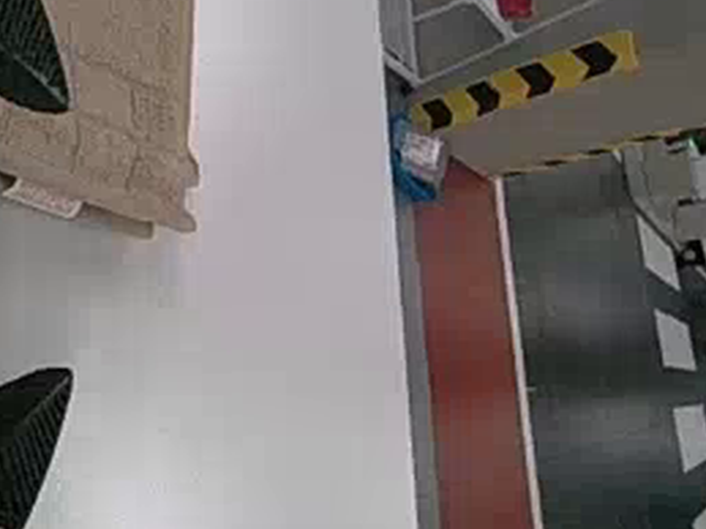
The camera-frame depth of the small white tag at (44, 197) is 0.22 m.
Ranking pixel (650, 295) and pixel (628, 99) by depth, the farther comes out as pixel (650, 295).
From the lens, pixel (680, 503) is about 5.39 m away.
